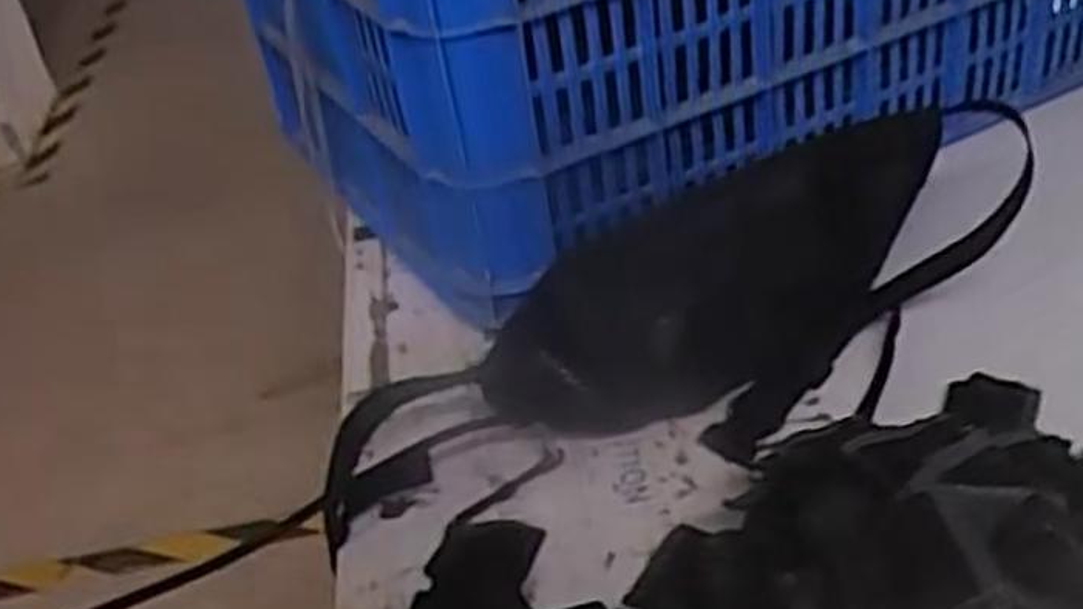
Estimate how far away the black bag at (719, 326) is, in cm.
61.4
